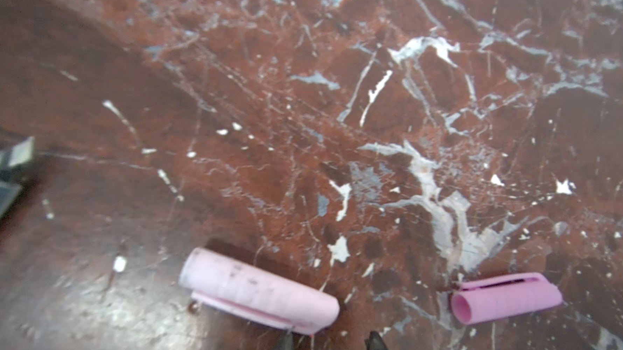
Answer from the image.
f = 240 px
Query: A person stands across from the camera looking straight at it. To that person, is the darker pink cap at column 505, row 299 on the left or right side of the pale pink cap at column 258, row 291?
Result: Left.
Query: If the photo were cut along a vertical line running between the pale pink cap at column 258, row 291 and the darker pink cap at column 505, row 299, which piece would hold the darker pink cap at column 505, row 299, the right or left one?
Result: Right.
